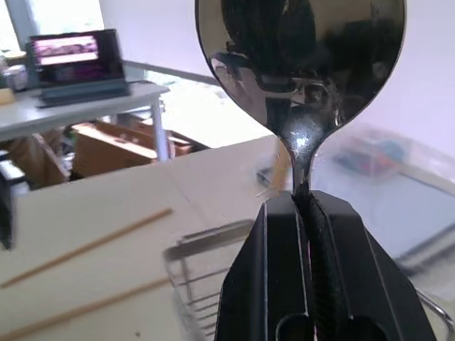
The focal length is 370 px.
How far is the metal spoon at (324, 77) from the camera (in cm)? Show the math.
True size ≈ 4.8 cm
Opposite edges: (215, 77), (388, 77)
Size in pixels = 388 − 215 = 173 px
Distance = focal length × true size / size in pixels = 370 × 4.8 / 173 = 10.3 cm
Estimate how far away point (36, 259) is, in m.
0.474
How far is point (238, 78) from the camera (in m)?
0.105
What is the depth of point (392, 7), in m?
0.091
